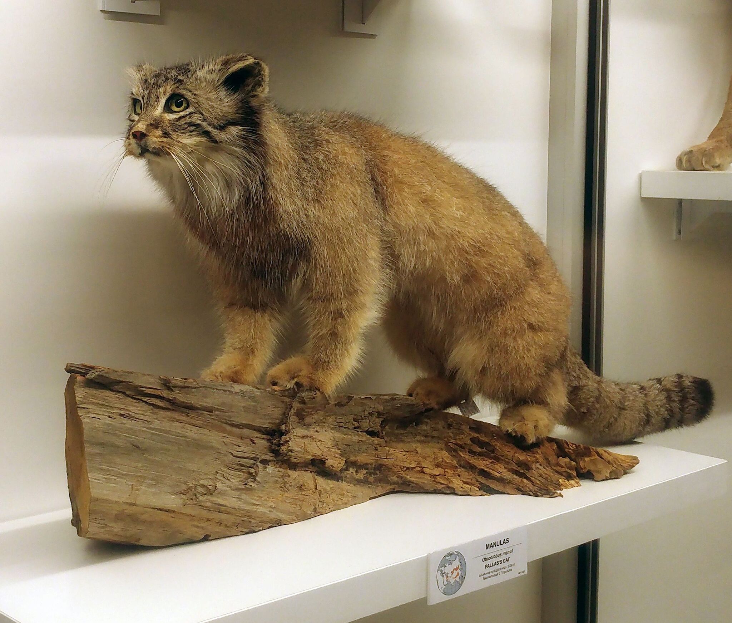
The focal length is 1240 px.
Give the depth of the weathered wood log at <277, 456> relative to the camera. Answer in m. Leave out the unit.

1.116

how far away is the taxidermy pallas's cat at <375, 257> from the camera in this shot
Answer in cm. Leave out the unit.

118.0

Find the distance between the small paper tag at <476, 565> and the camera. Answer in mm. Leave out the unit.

1093

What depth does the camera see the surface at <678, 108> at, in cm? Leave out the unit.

145.8

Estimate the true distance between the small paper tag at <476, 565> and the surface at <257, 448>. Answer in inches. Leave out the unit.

8.7

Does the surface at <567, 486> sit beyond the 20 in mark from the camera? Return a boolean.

true

